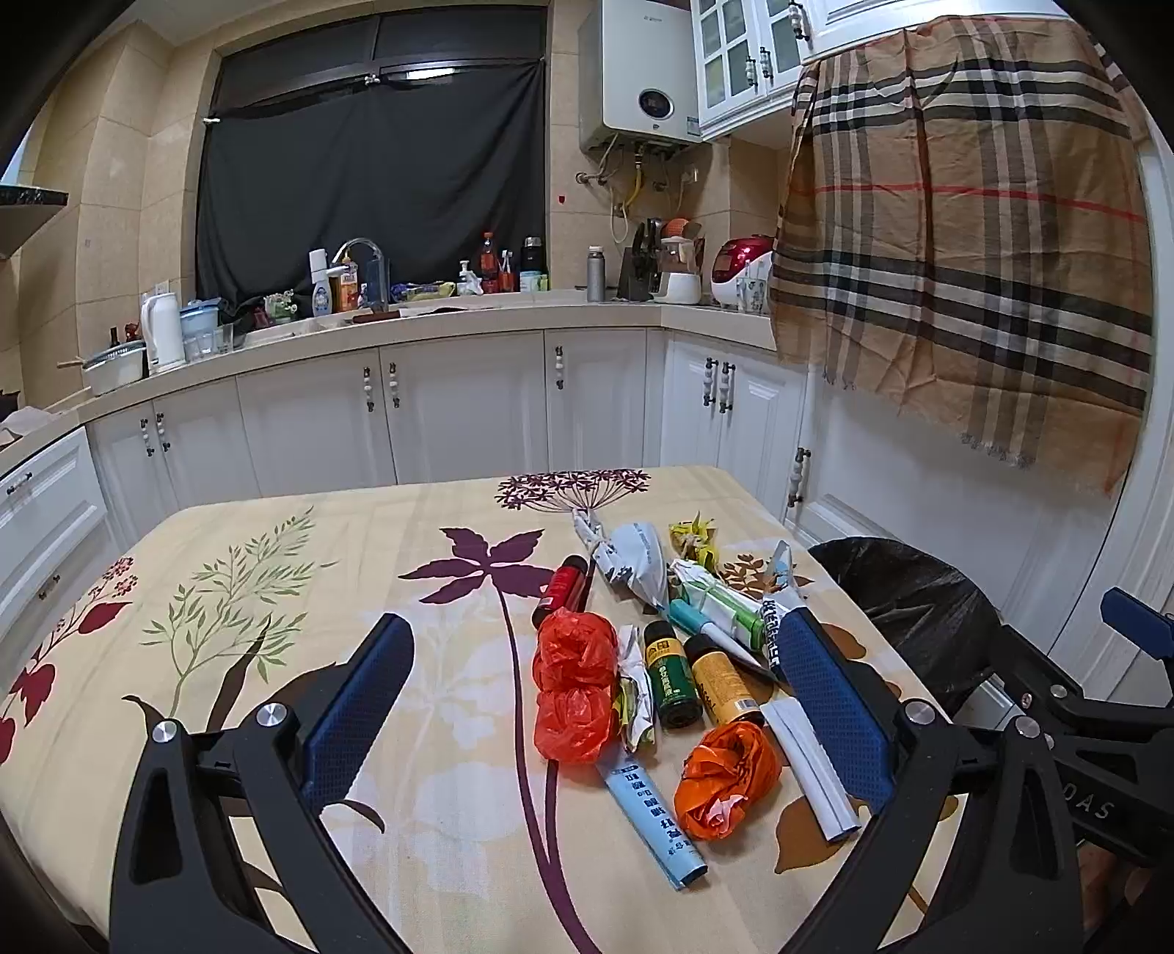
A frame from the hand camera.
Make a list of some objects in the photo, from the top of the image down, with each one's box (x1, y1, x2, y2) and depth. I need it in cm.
- red bottle: [479, 231, 500, 294]; 152.4 cm
- yellow bottle: [338, 252, 360, 312]; 135.4 cm
- yellow crumpled wrapper: [669, 511, 719, 576]; 34.8 cm
- black trash bag: [809, 537, 1001, 716]; 40.5 cm
- red bottle: [532, 555, 588, 629]; 29.8 cm
- teal tube: [668, 599, 779, 682]; 28.2 cm
- red plastic bag: [532, 608, 618, 763]; 21.0 cm
- green bottle: [644, 620, 702, 729]; 20.8 cm
- yellow bottle: [685, 634, 765, 725]; 20.8 cm
- white folded paper: [761, 696, 860, 842]; 14.3 cm
- orange plastic bag: [674, 721, 782, 840]; 16.5 cm

